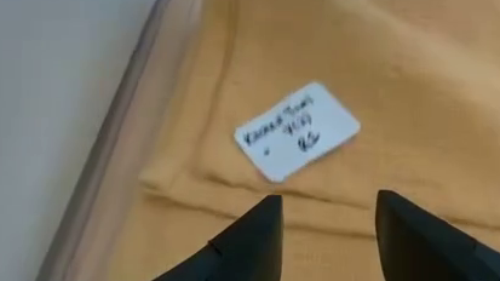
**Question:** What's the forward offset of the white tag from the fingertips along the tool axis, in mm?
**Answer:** 77 mm

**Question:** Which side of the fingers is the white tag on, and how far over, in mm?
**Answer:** 9 mm to the left

